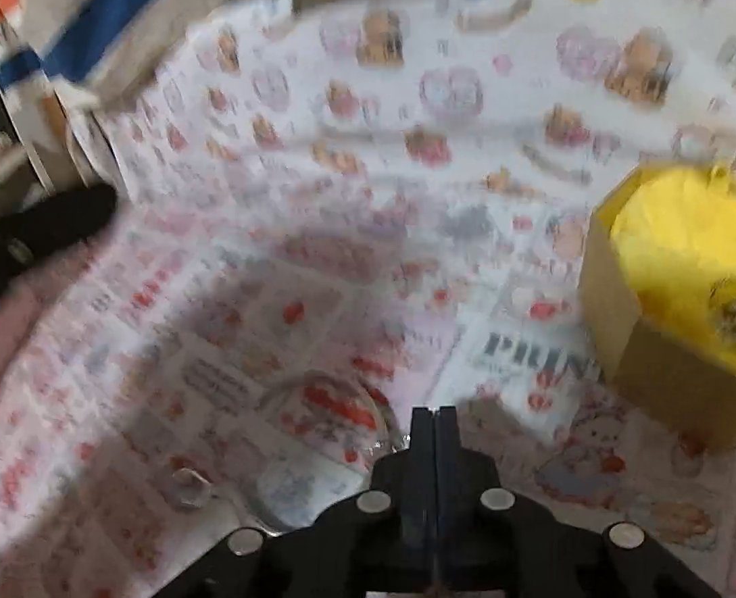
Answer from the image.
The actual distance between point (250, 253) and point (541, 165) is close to 6.7 in.
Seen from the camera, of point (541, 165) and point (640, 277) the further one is point (541, 165).
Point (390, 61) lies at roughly 7.7 in from the camera.
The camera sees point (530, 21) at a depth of 5.6 in.
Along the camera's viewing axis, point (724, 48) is 3.8 in out.
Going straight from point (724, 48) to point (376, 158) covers 8.3 in.
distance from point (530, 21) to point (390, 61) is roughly 3.1 in
